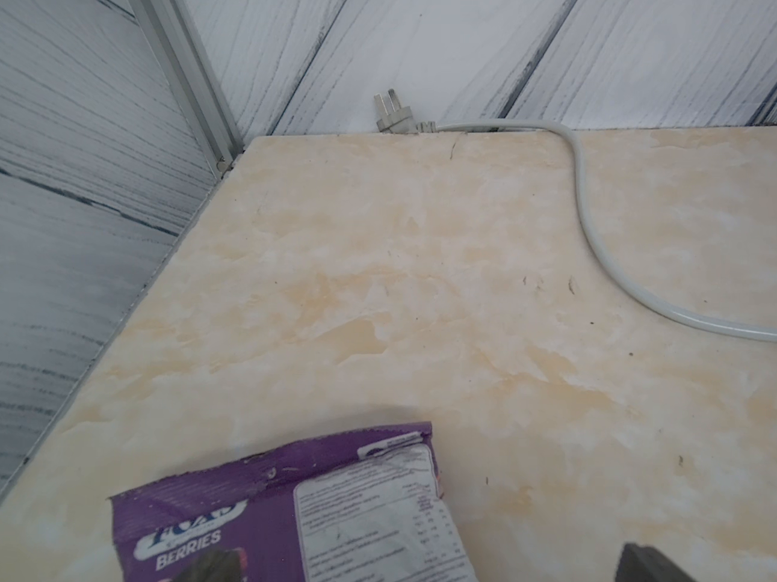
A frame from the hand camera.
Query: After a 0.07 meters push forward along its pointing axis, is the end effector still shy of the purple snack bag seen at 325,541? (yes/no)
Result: No
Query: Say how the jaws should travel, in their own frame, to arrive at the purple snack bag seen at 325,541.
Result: 30 millimeters left, then 42 millimeters down, then 31 millimeters forward
